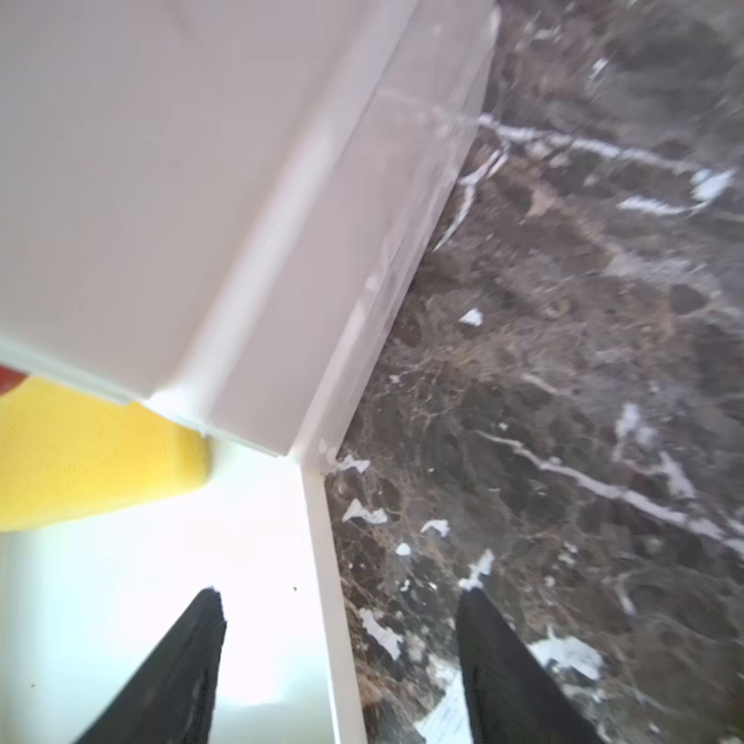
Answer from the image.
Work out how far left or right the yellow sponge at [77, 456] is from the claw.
left 0.125 m
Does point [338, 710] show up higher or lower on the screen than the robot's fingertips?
lower
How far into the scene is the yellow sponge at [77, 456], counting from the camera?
around 0.199 m
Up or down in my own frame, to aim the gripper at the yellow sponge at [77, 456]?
down
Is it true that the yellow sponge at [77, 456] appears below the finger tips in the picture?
no
